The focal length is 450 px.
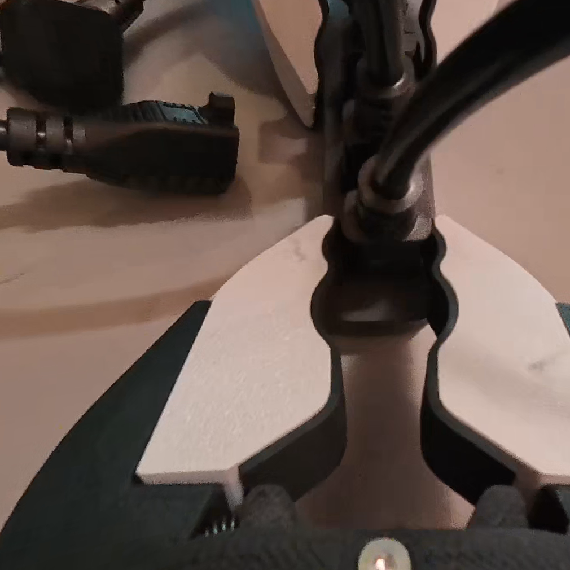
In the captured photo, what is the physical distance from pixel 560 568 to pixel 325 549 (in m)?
0.026

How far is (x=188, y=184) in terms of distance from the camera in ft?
0.539

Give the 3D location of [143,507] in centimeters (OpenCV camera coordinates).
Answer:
(-1.6, 2.8, 6.7)

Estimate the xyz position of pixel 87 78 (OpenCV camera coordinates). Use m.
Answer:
(-0.065, -0.074, 0.175)

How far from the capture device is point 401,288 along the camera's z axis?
0.126 metres

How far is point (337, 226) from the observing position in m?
0.120

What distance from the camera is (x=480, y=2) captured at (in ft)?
0.451

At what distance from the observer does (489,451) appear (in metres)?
0.063

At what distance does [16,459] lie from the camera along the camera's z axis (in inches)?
6.23

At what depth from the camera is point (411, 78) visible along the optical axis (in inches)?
3.81

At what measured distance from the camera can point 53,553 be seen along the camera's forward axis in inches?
2.55

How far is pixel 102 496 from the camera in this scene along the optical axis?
70 millimetres

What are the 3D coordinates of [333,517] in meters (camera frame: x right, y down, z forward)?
(0.018, 0.071, 0.147)
